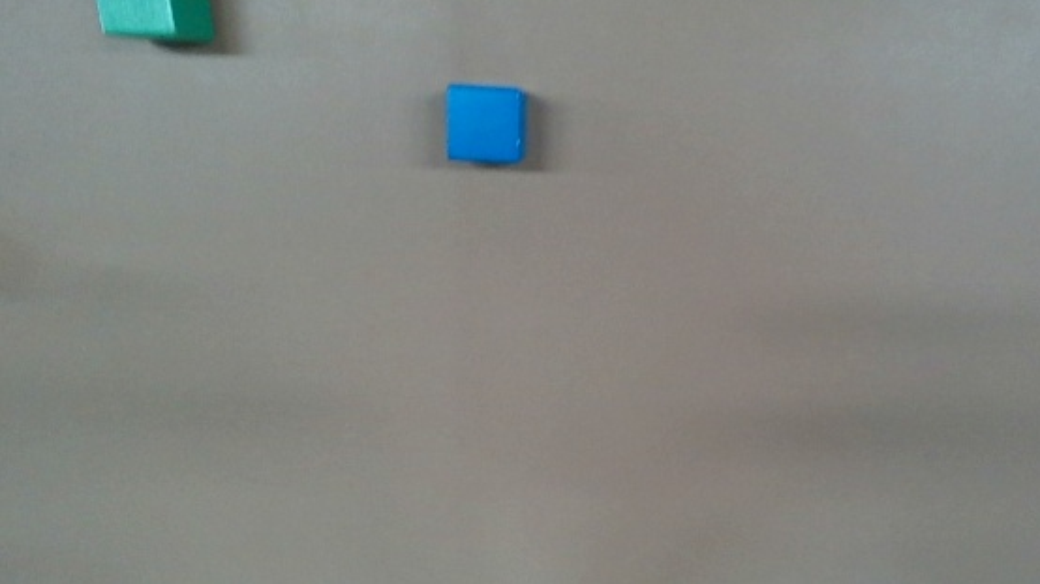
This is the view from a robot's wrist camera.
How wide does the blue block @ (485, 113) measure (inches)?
2.0 inches.
